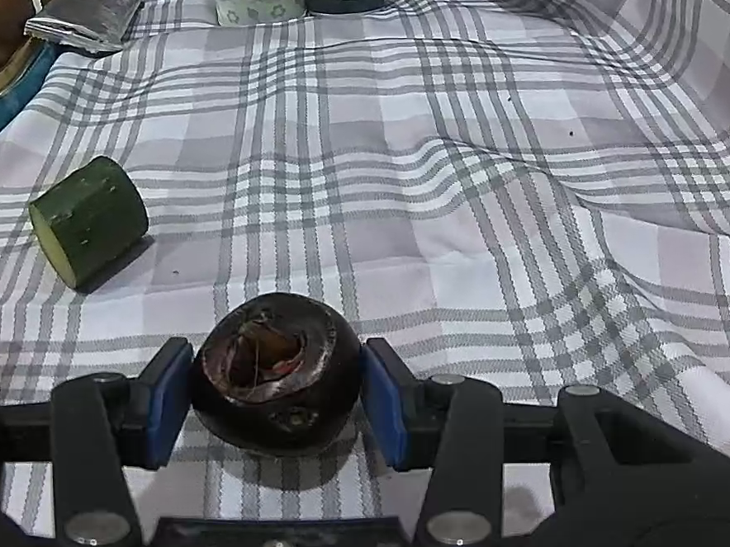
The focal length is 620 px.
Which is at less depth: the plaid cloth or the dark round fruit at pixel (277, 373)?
the dark round fruit
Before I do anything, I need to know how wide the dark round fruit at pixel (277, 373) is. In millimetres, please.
35 mm
